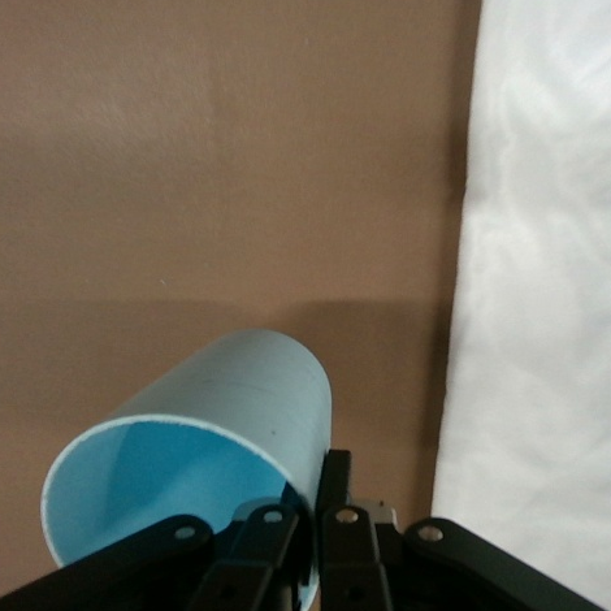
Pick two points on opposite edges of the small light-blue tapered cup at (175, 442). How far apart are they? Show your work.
Actual size ≈ 8.2 cm
Opposite edges: (51, 468), (331, 411)
Apparent size = √((331 − 51)² + (468 − 411)²) = 286 px
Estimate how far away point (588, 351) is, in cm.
23.3
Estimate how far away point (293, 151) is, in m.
0.216
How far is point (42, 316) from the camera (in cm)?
24.6
